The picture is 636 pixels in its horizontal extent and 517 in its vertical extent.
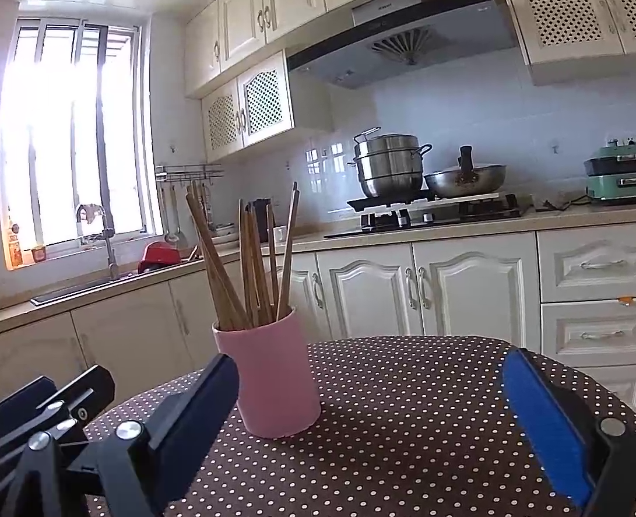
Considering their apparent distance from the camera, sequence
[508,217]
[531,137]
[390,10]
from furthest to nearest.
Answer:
[531,137]
[390,10]
[508,217]

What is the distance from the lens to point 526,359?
94 mm

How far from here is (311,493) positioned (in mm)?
223

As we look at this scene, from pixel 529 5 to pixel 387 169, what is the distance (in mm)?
888

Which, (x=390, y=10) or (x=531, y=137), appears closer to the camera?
(x=390, y=10)

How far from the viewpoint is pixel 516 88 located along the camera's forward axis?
1279 mm

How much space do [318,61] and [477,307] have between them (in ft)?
3.80

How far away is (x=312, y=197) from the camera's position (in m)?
2.11

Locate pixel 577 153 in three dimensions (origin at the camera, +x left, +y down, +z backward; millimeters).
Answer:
(-1076, -452, -1176)

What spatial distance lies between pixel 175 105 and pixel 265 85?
64.3 centimetres

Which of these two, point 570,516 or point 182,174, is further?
point 182,174

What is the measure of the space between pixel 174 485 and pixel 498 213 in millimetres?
1263

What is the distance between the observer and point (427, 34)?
3.903ft

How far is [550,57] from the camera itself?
3.035 ft

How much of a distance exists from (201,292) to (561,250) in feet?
4.37

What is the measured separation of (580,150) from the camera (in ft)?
3.83

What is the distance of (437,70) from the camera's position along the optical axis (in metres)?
1.48

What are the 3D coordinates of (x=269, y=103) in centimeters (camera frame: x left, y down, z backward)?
(27.8, -81.0, -176.8)

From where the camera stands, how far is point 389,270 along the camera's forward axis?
4.025 ft

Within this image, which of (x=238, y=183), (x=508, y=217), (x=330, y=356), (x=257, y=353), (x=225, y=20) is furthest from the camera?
(x=238, y=183)

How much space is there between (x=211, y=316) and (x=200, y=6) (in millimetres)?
1912

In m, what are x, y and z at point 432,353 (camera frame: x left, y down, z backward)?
(-0.135, 0.115, -0.406)
